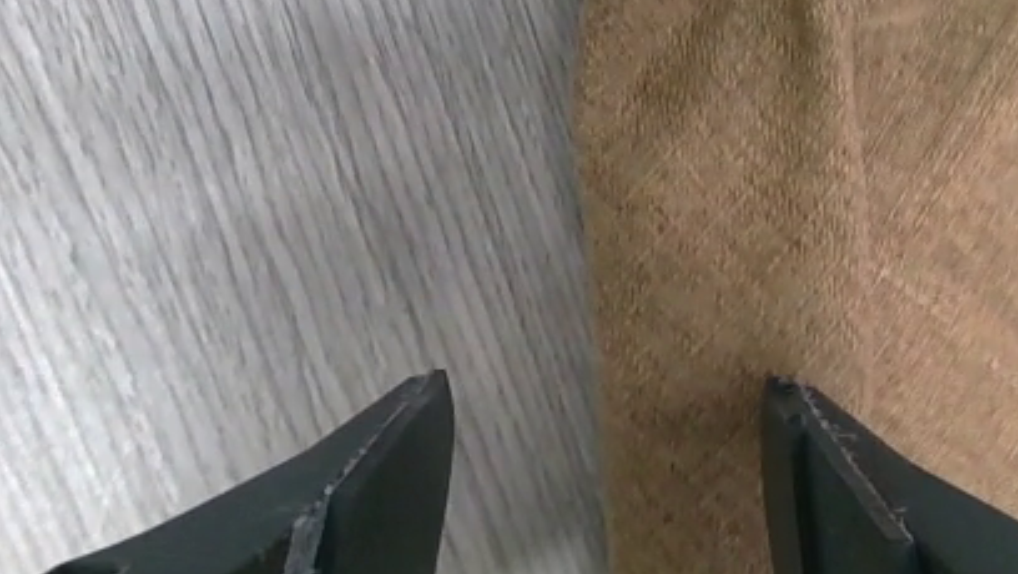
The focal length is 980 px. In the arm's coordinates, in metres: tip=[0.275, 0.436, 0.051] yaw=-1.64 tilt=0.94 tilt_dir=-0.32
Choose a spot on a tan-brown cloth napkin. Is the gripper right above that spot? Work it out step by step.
Tan-brown cloth napkin: at (1009, 133)
Going straight down, the gripper lands at: (555, 395)
Offset right in the image ~ 0.098 m
Offset up in the image ~ 0.055 m
Image right, in the arm's axes = (cos(yaw), sin(yaw)) = (cos(-1.64), sin(-1.64)) = (-0.069, -0.998)
Image up, in the arm's axes = (-sin(yaw), cos(yaw)) = (0.998, -0.069)
Move = offset right * image right + offset up * image up = 0.098 * (-0.069, -0.998) + 0.055 * (0.998, -0.069) = (0.048, -0.102) m
Goal = tip + move = (0.275, 0.436) + (0.048, -0.102) = (0.323, 0.334) m
Length of the move = sqrt(0.048**2 + (-0.102)**2) = 0.113 m
Lined up (within 0.02 m)? 0.113 >= 0.02, so no
